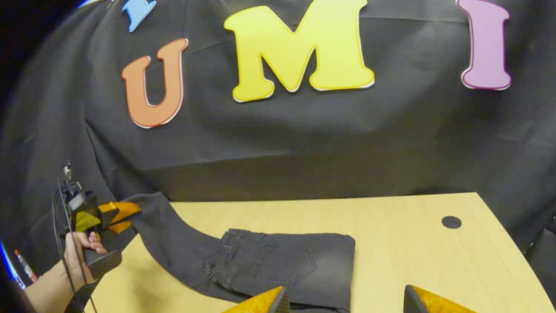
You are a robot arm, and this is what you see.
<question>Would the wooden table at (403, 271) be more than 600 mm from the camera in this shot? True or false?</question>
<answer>False</answer>
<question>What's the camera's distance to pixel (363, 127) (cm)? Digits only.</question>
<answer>55.8</answer>
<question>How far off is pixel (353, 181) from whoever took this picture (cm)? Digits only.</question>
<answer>63.7</answer>
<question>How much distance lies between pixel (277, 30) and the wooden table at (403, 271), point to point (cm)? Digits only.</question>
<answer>70.2</answer>
